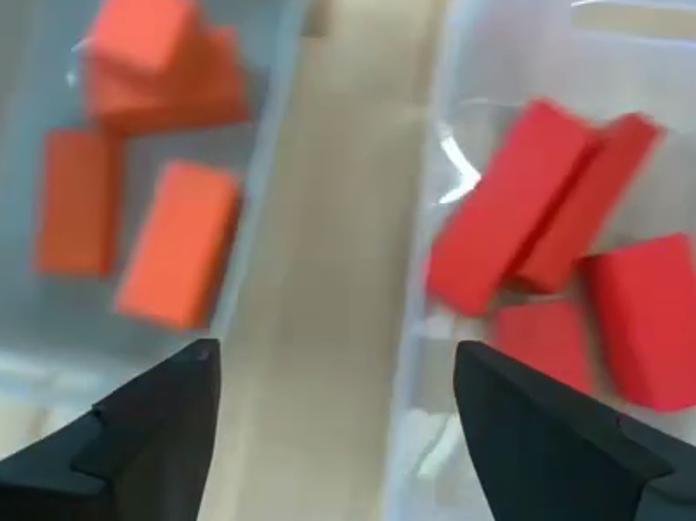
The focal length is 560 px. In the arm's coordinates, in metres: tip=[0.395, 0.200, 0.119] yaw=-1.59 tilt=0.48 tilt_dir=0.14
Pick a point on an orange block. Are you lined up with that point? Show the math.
Orange block: pixel (176, 268)
Spot straight below the gripper: (349, 353)
Gap right in the image ≈ -0.065 m
Gap up in the image ≈ 0.034 m
Image right, in the arm's axes = (cos(yaw), sin(yaw)) = (cos(-1.59), sin(-1.59)) = (-0.019, -1.000)
Image up, in the arm's axes = (-sin(yaw), cos(yaw)) = (1.000, -0.019)
Move = gap right · image right + gap up · image up = -0.065 · (-0.019, -1.000) + 0.034 · (1.000, -0.019) = (0.035, 0.064) m
Target = tip + move = (0.395, 0.200) + (0.035, 0.064) = (0.430, 0.264) m
Length of the move = √(0.035² + 0.064²) = 0.073 m
Lined up (within 0.02 m)? 0.073 ≥ 0.02, so no
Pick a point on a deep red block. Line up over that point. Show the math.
Deep red block: pixel (662, 341)
Spot straight below the gripper: (349, 353)
Gap right in the image ≈ 0.113 m
Gap up in the image ≈ 0.004 m
Image right, in the arm's axes = (cos(yaw), sin(yaw)) = (cos(-1.59), sin(-1.59)) = (-0.019, -1.000)
Image up, in the arm's axes = (-sin(yaw), cos(yaw)) = (1.000, -0.019)
Move = gap right · image right + gap up · image up = 0.113 · (-0.019, -1.000) + 0.004 · (1.000, -0.019) = (0.002, -0.113) m
Target = tip + move = (0.395, 0.200) + (0.002, -0.113) = (0.397, 0.087) m
Length of the move = √(0.002² + (-0.113)²) = 0.113 m
Lined up to begin with (within 0.02 m)? 0.113 ≥ 0.02, so no
